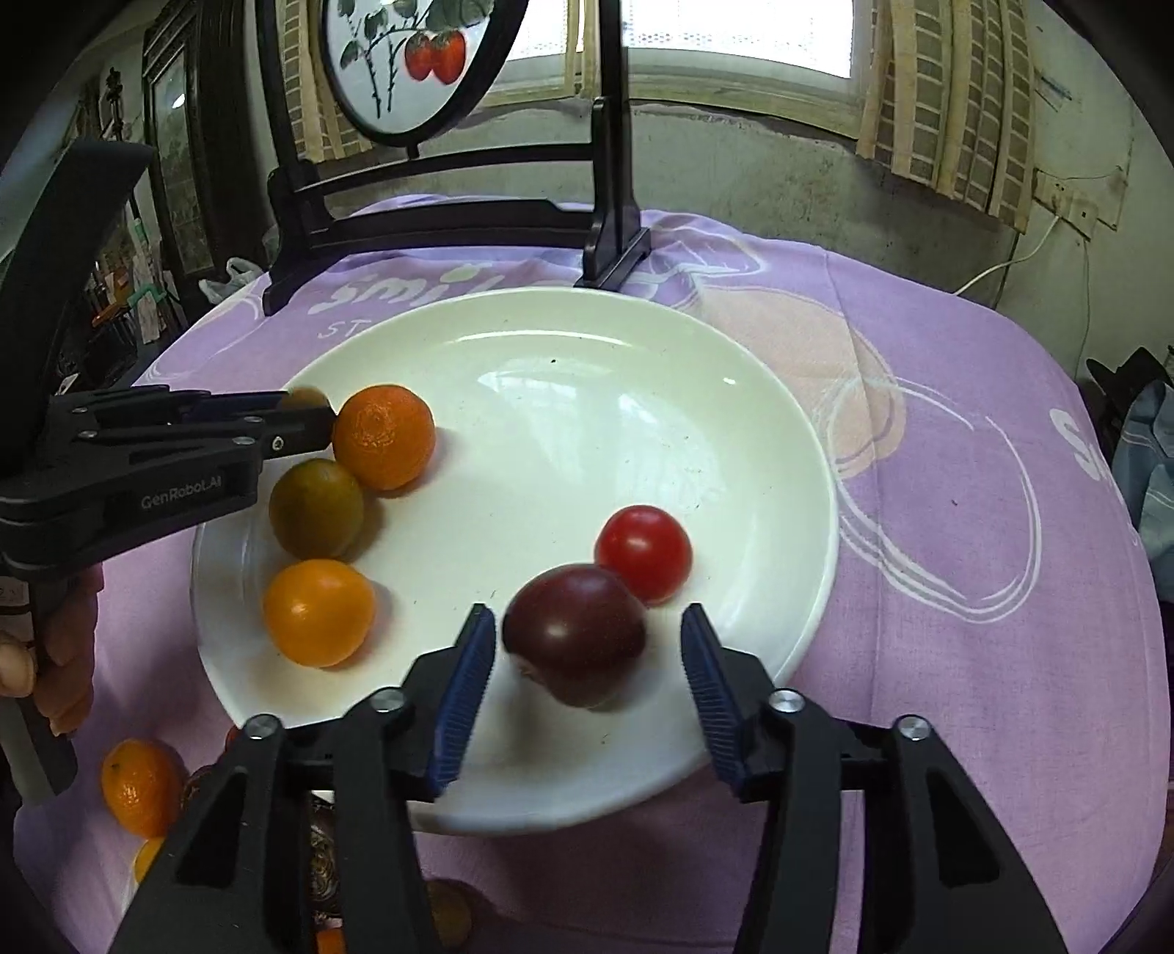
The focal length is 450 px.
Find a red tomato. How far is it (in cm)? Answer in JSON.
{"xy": [642, 544], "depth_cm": 13.2}
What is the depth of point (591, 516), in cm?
17.1
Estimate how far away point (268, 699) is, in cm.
10.5
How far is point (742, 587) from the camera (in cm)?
14.1
